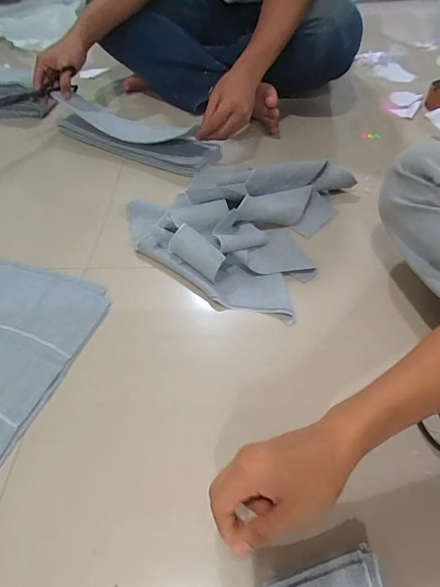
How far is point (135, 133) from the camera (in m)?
0.77
